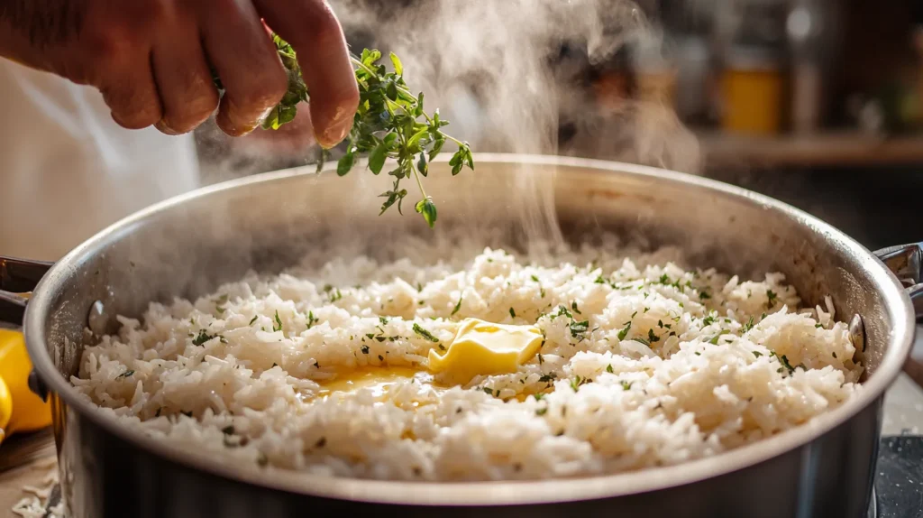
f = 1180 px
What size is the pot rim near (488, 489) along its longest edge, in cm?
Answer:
Roughly 25 cm.
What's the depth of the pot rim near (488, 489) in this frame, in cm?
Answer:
Roughly 33 cm.
